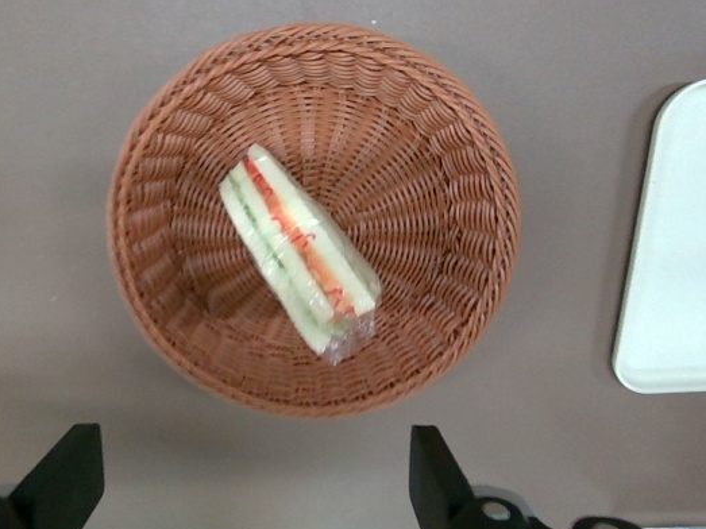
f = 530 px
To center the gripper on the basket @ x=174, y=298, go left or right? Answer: left
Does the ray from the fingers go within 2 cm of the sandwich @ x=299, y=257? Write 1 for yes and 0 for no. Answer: 0
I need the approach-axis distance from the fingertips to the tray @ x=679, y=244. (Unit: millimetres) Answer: approx. 270 mm
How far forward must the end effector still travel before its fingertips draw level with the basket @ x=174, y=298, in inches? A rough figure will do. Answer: approx. 10 in
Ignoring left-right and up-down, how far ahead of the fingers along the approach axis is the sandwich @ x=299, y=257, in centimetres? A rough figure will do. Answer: approx. 18 cm
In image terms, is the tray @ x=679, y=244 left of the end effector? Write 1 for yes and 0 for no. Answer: 0
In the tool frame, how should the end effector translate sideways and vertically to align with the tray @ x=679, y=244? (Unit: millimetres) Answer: right by 326 mm; up by 24 mm
